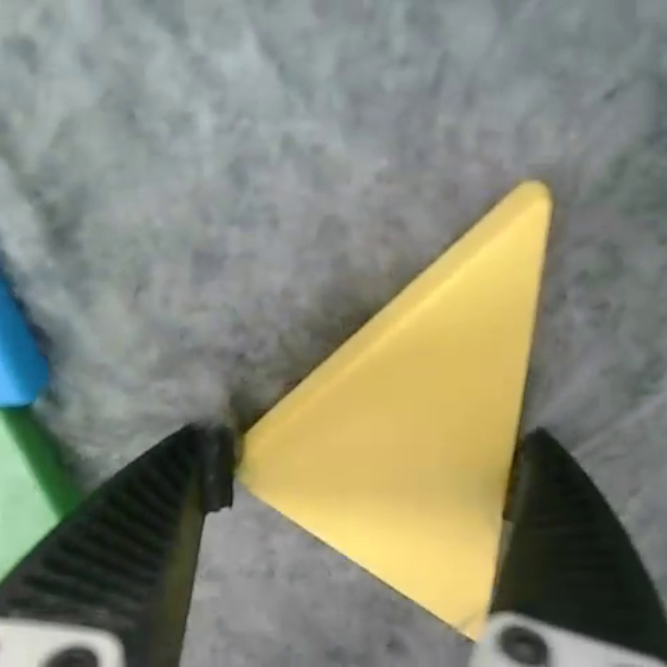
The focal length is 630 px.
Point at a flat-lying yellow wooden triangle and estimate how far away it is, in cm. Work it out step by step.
Pixel: (384, 455)
Endpoints: (306, 377), (518, 412)
Span in the image = √((518 − 306)² + (412 − 377)²) = 215 px
Physical span ≈ 3.6 cm
Depth = focal length × physical span / span in the image = 630 × 3.6 / 215 = 10.5 cm
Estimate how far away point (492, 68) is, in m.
0.09
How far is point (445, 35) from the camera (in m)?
0.09
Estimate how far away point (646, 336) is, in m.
0.10
